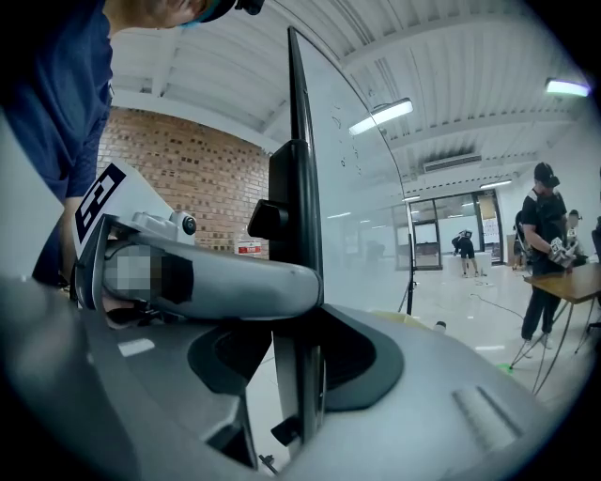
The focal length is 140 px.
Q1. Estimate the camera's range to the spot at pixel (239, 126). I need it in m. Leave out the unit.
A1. 1.3

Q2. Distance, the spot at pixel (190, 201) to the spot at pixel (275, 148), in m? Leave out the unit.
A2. 1.2

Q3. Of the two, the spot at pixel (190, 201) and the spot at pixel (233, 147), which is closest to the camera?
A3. spot at pixel (190, 201)

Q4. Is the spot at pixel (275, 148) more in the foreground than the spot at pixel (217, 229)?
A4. no

